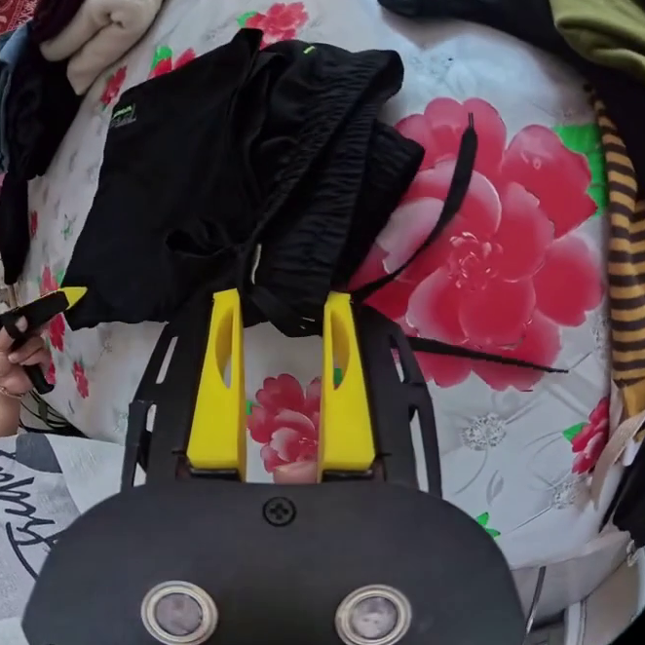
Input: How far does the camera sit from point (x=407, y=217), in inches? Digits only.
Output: 6.7
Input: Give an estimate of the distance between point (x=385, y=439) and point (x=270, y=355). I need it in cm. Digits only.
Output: 16.8
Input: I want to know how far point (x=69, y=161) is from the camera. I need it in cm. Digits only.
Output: 30.8
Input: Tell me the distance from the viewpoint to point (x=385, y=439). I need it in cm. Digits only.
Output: 6.8
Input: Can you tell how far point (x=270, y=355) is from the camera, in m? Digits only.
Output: 0.225
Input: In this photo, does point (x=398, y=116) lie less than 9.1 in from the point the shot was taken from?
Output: Yes.
